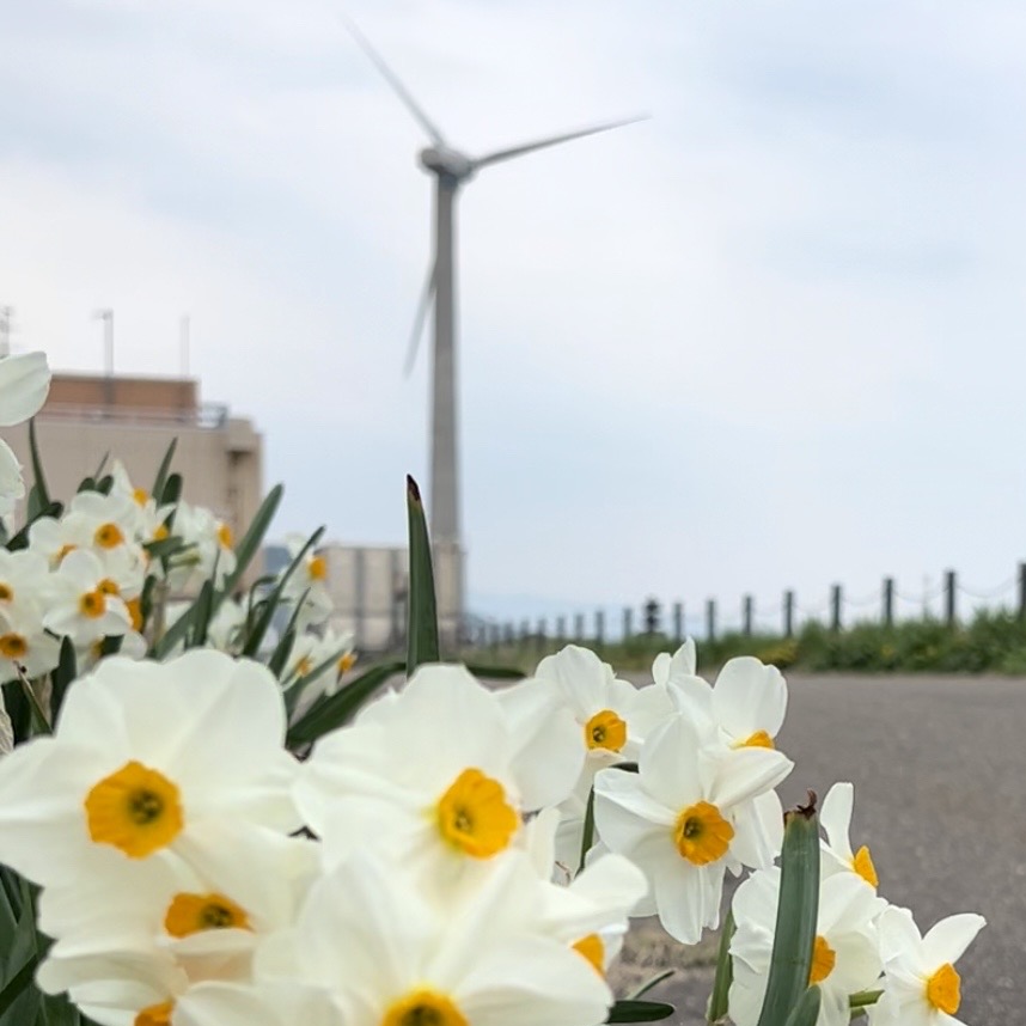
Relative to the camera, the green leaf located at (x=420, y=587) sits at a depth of 57 cm.
